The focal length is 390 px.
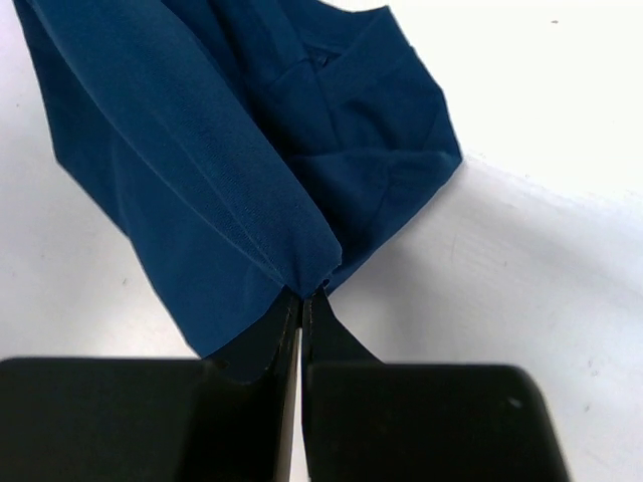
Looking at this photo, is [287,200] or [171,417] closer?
[171,417]

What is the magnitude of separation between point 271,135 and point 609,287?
211 millimetres

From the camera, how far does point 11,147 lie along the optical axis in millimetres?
339

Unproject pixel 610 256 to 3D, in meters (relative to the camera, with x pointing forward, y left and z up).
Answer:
(0.204, -0.152, -0.005)

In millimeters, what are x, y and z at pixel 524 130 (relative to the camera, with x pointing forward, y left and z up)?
(204, -106, 61)

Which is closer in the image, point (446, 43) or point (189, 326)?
point (446, 43)

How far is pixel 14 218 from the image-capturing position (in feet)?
1.181

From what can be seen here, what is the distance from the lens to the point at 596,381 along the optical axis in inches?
8.70

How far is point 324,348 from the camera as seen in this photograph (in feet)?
0.275

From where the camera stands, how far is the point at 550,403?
0.764ft

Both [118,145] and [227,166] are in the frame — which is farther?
[118,145]

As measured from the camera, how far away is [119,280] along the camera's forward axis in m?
0.332

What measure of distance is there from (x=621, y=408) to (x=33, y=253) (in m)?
0.468

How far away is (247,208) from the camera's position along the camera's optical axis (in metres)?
0.147

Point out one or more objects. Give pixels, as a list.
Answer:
- navy cloth (201, 171)

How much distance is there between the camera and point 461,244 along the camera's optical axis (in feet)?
0.751

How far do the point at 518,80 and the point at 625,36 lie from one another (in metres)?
0.046

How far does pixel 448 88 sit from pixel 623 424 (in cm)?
21.3
